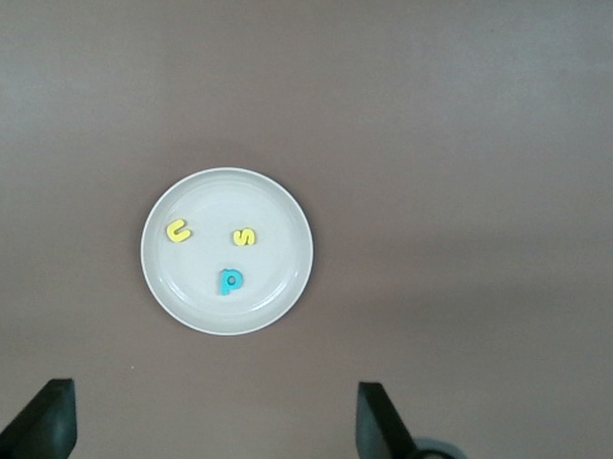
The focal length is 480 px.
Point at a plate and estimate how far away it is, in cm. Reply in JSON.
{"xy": [226, 235], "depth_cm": 56.7}
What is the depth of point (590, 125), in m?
0.558
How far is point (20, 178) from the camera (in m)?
0.560
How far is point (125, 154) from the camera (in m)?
0.557
